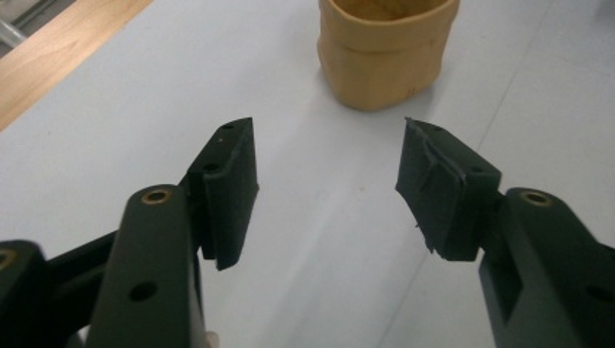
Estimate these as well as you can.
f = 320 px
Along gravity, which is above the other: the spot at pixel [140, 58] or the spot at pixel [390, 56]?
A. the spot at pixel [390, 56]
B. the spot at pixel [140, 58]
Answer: A
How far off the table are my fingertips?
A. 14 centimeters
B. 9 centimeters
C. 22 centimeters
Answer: B
